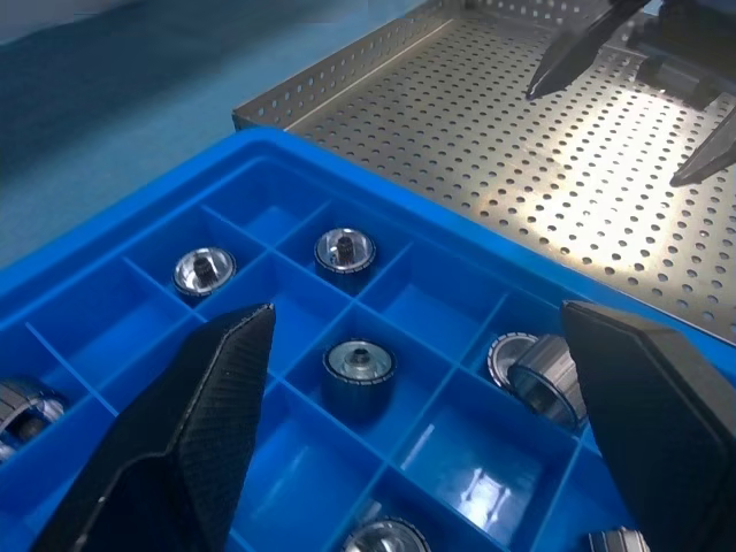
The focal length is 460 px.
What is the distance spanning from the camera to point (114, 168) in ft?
1.141

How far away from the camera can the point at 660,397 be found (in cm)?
6.8

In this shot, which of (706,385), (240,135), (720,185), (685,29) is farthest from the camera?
(720,185)

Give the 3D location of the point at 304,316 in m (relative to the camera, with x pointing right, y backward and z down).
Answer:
(-0.035, -0.242, 0.019)

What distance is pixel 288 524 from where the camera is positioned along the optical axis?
0.586ft

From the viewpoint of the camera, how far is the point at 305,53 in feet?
1.543

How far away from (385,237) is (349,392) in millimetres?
91

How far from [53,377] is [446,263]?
0.647 ft

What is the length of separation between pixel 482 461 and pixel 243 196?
7.69 inches

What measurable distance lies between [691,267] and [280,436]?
10.76 inches

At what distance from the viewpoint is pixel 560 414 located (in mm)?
178

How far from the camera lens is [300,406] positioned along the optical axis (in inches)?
7.51

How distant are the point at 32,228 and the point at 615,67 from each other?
54.8 cm

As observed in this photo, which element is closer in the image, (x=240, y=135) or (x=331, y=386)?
(x=331, y=386)

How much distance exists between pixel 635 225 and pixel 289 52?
374 millimetres

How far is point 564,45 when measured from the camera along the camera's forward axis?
0.192 m

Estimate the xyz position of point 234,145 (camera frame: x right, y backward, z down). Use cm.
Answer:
(-8.0, -26.3, -8.0)

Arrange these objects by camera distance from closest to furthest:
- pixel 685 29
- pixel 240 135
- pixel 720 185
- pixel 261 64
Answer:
pixel 685 29 < pixel 240 135 < pixel 720 185 < pixel 261 64

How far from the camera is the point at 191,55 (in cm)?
46.4

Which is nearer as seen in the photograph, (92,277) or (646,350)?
(646,350)

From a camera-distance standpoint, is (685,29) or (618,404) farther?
(685,29)

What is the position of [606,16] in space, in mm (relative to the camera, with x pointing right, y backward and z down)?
(103, -193, -115)

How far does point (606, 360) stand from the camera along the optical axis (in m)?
0.083
